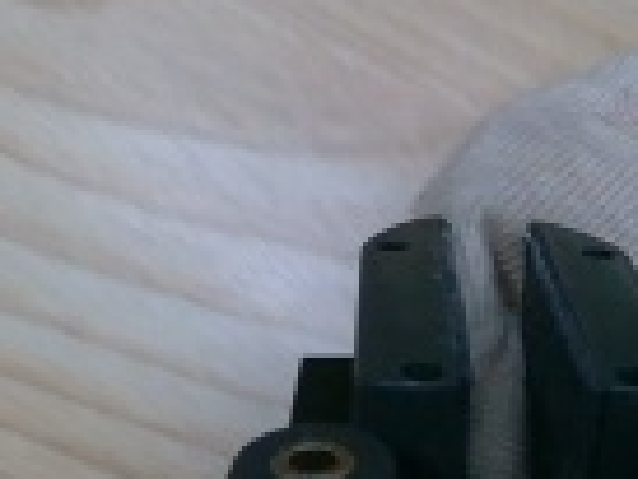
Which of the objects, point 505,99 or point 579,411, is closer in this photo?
point 579,411

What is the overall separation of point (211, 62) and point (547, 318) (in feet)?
0.239

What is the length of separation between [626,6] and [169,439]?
0.297 ft

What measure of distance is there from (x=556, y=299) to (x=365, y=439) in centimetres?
2.4

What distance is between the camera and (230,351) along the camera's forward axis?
0.403 feet

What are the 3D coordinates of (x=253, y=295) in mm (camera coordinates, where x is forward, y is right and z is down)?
(126, -8, 7)

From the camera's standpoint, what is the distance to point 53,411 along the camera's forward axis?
11.9 cm

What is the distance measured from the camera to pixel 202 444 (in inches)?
4.61

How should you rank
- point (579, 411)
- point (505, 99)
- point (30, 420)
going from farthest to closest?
point (505, 99) → point (30, 420) → point (579, 411)

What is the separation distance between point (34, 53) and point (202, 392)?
0.056 metres

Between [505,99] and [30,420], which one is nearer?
[30,420]

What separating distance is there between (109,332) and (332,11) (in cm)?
5.7

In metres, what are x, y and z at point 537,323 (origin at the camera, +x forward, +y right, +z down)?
(0.092, 0.020, 0.008)

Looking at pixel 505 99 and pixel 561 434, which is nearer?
pixel 561 434

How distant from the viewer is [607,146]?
11.3 cm

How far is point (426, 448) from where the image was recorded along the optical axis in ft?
0.249

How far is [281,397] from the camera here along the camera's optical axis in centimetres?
12.0

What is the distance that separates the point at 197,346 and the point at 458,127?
0.152 feet

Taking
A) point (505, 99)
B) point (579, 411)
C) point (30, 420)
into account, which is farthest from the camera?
point (505, 99)

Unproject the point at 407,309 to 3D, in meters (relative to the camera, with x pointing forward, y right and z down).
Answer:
(0.086, 0.008, 0.006)

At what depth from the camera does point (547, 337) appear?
0.287 feet

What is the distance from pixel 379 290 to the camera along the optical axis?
8.9cm

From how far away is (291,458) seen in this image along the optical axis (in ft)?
0.236
